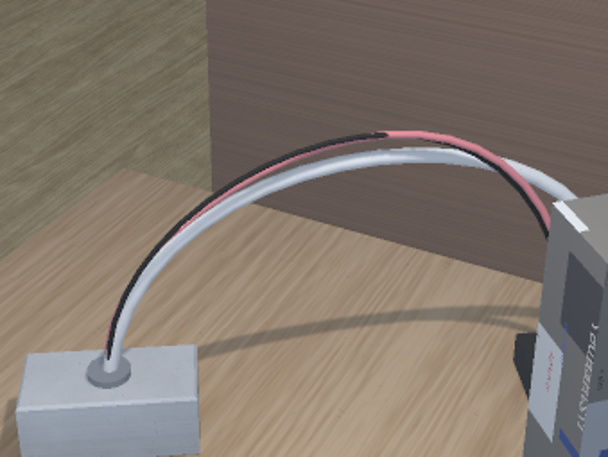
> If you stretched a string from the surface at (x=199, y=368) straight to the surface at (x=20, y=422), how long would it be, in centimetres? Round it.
15 centimetres
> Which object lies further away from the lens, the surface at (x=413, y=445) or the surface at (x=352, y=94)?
the surface at (x=352, y=94)
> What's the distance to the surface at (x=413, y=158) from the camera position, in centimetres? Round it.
77 centimetres
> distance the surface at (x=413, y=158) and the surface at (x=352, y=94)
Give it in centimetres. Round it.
41 centimetres
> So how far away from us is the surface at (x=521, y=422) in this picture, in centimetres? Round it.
82 centimetres
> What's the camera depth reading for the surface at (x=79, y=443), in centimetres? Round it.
78 centimetres
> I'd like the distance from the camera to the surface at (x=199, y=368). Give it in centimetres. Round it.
87 centimetres
